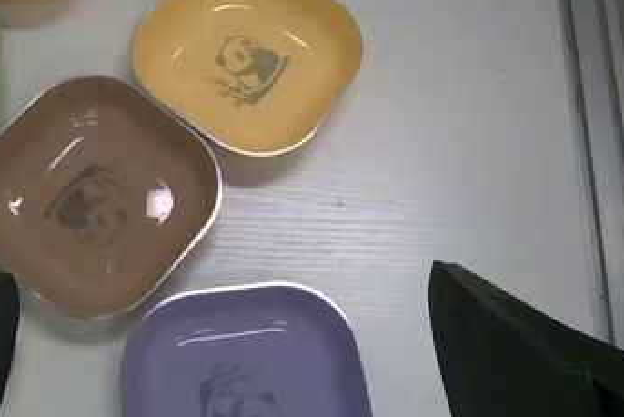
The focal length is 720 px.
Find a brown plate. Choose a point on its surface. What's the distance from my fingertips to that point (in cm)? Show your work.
Where the fingertips would meet: pixel (222, 283), depth ≈ 14.9 cm
Brown plate: pixel (91, 195), depth ≈ 47.9 cm
Forward = object depth - fingertip depth = 47.9 - 14.9 = 33.0 cm
Right of the fingertips ≈ -9.8 cm
Down from the fingertips ≈ -1.6 cm
Distance = √(forward² + right² + down²) = √(33.0² + (-9.8)² + (-1.6)²) = 34.5 cm
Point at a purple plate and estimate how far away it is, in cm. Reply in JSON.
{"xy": [246, 396], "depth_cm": 44.3}
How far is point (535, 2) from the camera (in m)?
0.571
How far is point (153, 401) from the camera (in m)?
0.432
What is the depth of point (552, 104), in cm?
53.9
